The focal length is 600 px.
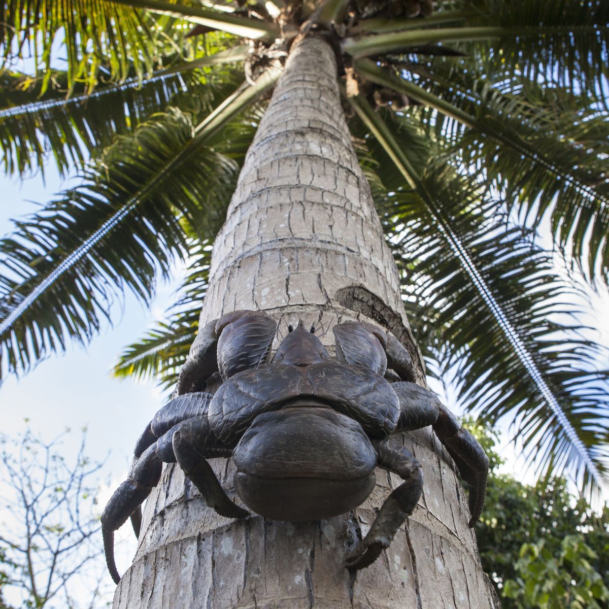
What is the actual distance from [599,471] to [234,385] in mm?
3544

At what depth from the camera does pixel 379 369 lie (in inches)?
51.9

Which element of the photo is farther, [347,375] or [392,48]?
[392,48]

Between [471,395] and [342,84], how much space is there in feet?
8.33

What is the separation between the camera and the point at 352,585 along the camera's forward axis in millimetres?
979

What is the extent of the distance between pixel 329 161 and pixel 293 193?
375mm

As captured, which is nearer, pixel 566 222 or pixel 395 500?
pixel 395 500

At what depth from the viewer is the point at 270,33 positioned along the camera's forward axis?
462 cm

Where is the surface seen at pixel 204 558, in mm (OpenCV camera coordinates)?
(-179, 455, 1070)

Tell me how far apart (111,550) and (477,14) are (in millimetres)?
4899

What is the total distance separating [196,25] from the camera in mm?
5156

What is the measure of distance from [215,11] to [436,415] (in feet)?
14.4

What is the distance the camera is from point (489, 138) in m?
4.76

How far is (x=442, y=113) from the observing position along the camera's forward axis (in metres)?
5.55

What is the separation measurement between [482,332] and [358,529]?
134 inches

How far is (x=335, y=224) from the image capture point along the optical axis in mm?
2115

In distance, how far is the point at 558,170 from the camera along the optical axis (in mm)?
4344

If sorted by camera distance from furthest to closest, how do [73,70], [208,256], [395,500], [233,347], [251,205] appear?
[208,256], [73,70], [251,205], [233,347], [395,500]

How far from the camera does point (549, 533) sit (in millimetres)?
6883

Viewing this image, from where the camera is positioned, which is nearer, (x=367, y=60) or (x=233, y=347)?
(x=233, y=347)

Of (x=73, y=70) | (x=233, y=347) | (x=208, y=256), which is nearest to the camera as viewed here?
(x=233, y=347)

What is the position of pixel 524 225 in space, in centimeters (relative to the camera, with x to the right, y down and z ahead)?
(164, -59, 445)

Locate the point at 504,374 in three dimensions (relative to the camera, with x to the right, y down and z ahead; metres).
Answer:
(1.38, 0.48, 4.14)
